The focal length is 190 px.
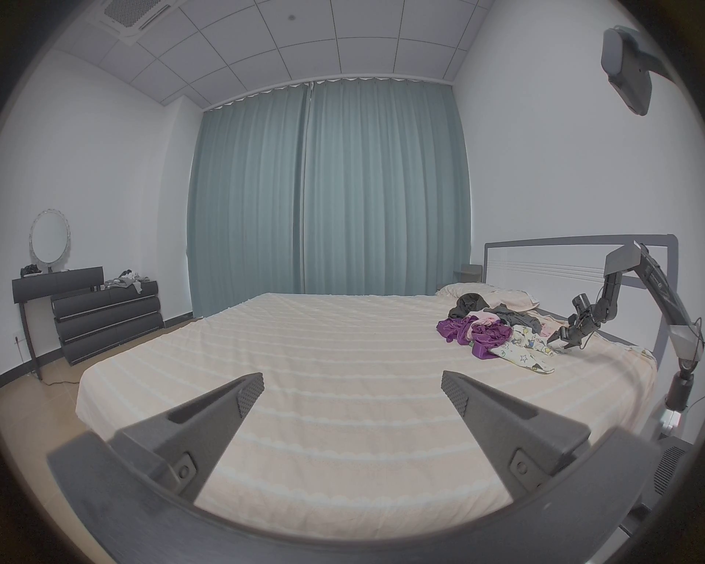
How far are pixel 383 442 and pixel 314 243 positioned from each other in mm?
1743

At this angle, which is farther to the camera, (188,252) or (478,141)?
(188,252)

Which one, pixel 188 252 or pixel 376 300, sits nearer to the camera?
pixel 376 300

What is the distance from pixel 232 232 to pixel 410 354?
2.117 meters

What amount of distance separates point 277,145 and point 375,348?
87.36 inches

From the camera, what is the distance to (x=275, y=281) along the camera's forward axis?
74.14 inches

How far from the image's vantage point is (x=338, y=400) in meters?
0.381

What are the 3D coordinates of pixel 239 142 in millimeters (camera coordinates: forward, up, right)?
(1729, 1650, -1327)

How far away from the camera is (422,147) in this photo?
65.25 inches

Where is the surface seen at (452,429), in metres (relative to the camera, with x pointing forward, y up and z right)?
(0.274, -0.277, 0.188)

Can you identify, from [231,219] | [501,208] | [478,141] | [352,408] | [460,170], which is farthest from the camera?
[231,219]

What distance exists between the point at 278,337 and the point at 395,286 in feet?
4.422

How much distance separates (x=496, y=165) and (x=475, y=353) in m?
1.600

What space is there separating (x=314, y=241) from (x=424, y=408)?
1.705 m

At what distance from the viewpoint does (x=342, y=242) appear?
1.813m

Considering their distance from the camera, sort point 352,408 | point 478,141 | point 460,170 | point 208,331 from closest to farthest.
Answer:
point 352,408 < point 208,331 < point 478,141 < point 460,170

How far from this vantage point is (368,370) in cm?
50.2

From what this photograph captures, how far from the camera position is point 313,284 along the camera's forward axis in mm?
1877

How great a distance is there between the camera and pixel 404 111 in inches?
63.23

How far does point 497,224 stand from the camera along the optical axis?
1306 mm

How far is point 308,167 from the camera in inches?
68.31

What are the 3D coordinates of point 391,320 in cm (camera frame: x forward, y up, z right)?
(93.0, -19.0, 20.0)
